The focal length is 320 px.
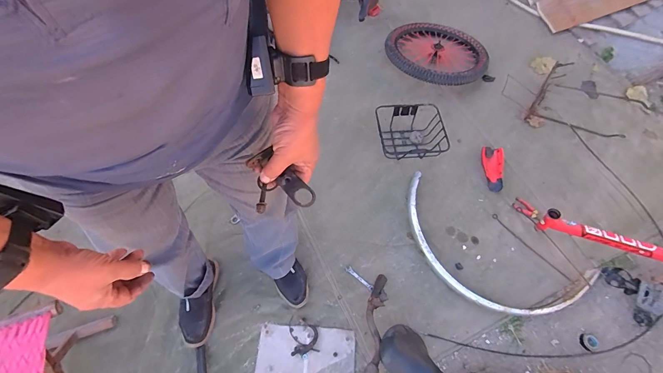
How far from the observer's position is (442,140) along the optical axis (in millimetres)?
1265

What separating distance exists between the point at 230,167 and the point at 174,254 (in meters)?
0.332

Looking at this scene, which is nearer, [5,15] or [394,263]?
[5,15]

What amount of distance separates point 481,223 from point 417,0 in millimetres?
1469

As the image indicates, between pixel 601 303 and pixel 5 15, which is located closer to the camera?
pixel 5 15

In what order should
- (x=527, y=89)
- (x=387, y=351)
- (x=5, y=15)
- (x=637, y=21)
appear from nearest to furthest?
1. (x=5, y=15)
2. (x=387, y=351)
3. (x=527, y=89)
4. (x=637, y=21)

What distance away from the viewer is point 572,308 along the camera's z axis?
1039mm

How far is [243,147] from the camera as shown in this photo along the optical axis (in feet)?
1.741

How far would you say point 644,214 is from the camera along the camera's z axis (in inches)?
44.83

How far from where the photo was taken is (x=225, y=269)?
1089 millimetres

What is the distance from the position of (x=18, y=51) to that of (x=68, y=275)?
1.027ft

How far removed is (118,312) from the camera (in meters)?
1.019

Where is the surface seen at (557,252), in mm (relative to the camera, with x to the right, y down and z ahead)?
(756, 219, 1073)

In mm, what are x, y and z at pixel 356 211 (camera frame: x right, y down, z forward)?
(92, 92, 1189)

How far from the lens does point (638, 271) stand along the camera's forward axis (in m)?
1.038

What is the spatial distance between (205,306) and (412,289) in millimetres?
659

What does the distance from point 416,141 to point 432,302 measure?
64.2cm

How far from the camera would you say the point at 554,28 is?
1.622 m

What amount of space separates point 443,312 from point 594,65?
1.339 m

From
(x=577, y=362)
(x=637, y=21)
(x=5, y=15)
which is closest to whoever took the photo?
(x=5, y=15)

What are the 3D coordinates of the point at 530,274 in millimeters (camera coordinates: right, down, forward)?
(658, 290, 1063)

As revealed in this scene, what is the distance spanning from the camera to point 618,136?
4.158 feet

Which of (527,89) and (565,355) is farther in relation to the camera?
(527,89)
